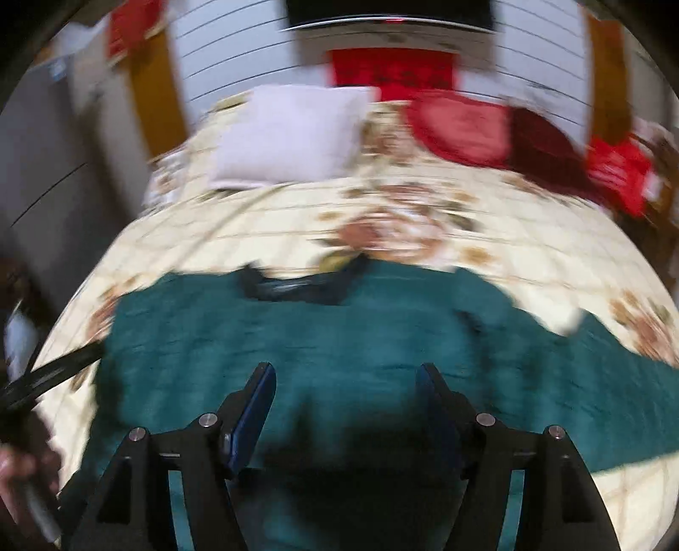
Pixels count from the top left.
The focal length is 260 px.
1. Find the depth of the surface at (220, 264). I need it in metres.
Looks like 0.390 m.
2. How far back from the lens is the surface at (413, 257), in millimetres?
Roughly 351 mm.
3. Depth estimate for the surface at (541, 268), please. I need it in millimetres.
It's about 308 mm away.
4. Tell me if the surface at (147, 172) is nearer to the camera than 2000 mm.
Yes.
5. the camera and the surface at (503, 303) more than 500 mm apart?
No.
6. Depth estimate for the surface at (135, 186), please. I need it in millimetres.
That's 1118 mm.
